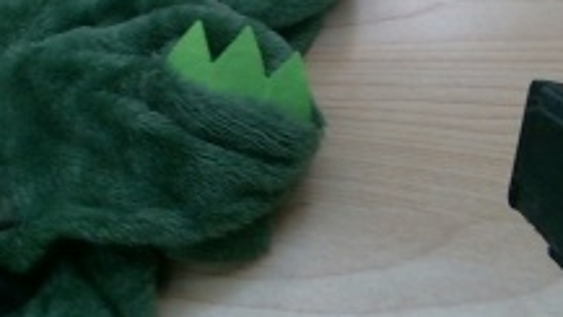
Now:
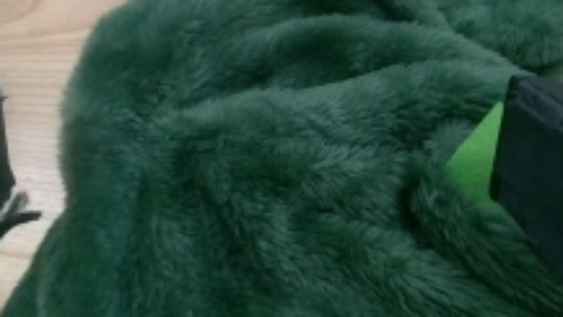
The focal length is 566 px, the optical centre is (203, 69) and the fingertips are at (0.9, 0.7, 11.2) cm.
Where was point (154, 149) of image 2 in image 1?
[6, 63]
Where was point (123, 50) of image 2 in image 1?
out of view
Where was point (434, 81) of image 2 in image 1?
[172, 15]
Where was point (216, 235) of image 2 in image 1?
[30, 105]
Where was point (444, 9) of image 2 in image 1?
out of view
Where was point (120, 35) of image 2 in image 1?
out of view
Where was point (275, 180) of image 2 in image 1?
[69, 72]
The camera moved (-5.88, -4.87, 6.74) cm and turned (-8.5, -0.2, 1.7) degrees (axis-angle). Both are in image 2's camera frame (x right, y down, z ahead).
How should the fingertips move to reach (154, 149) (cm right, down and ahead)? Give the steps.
In image 1: (6, 63)
Lens distortion: small
With the camera's turn undone = (6, 63) rotated by (8.5, 0.2, -1.7) degrees = (5, -16)
Disparity in y = -16 - 149 = -165 px
Pixels from centre = -16 - 69 = -85 px
Depth = (focal length × move down - pixels from centre × move ahead) / disparity = (566 × (-4.87) - (-85) × 6.74) / (-165) = (-2756.42 - (-572.9)) / (-165) = -2183.52 / (-165) = 13.2 cm
Right of the camera = (x - centre x) × depth / focal length = (154 - 203) × 13.2 / 566 = -1.1 cm
Down from the camera = (y - centre y) × depth / focal length = (149 - 69) × 13.2 / 566 = 1.9 cm
From the fingertips = (right, down, depth) - fingertips = (-1.1, 1.9, 13.2) - (0.9, 0.7, 11.2) = (-2.0, 1.2, 2.0) cm
Between the fingers? no
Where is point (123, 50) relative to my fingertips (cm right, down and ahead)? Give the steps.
In image 1: out of view, so can't triangulate
Estimated depth ≈ 14.5 cm
Right of the camera = (x - centre x) × depth / focal length = (123 - 203) × 14.5 / 566 = -2.0 cm
Down from the camera = (y - centre y) × depth / focal length = (50 - 69) × 14.5 / 566 = -0.5 cm
From the fingertips = (right, down, depth) - fingertips = (-2.0, -0.5, 14.5) - (0.9, 0.7, 11.2) = (-2.9, -1.2, 3.3) cm
Between the fingers? no
